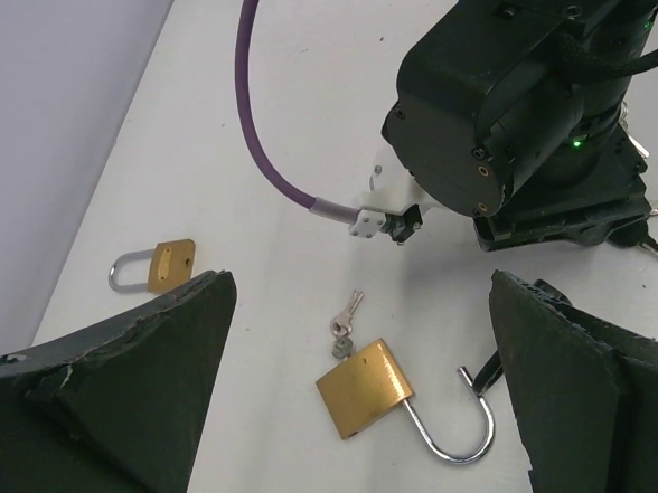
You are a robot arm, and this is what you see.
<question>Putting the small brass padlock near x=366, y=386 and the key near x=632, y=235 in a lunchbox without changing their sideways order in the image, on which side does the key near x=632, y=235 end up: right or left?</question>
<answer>right</answer>
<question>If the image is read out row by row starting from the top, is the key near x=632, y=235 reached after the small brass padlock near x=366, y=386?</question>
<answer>no</answer>
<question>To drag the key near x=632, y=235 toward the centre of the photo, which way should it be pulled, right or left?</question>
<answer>left</answer>
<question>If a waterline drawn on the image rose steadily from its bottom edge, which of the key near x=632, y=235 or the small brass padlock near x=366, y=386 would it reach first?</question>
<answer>the small brass padlock</answer>
